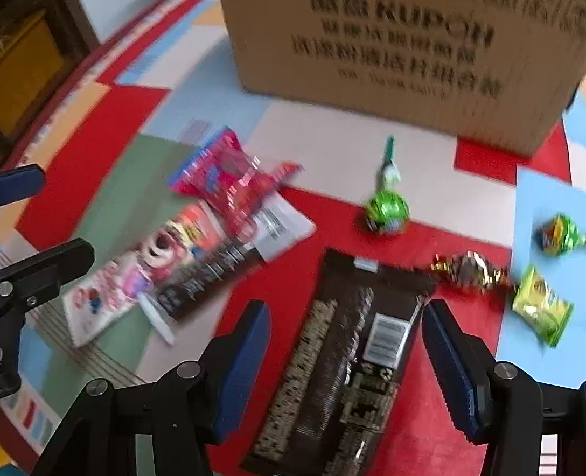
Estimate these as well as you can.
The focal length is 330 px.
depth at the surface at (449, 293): 16.4 cm
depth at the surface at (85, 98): 29.9 cm
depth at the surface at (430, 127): 20.5 cm
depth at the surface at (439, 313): 10.2 cm
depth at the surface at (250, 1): 16.5 cm
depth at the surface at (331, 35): 17.0 cm
